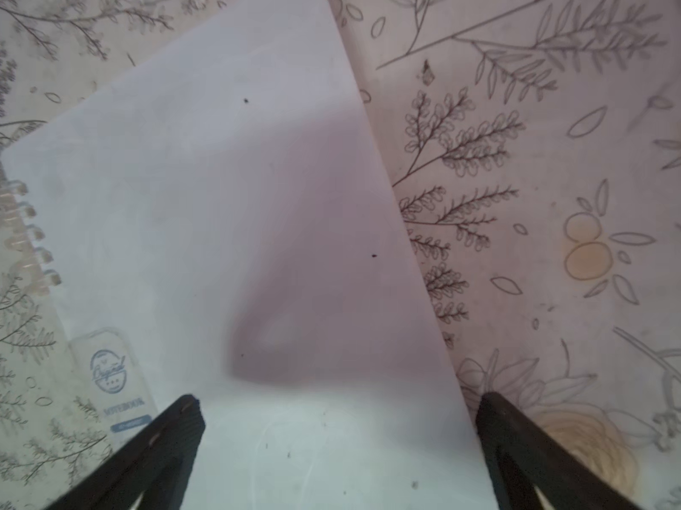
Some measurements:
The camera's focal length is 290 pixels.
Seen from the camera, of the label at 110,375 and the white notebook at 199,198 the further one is the label.
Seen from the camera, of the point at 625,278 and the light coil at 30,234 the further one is the light coil at 30,234.
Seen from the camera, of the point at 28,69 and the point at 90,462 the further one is the point at 90,462.
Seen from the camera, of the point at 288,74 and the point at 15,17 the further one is the point at 15,17.
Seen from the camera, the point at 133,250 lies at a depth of 5 in.
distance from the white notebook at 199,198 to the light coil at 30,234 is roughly 4 in
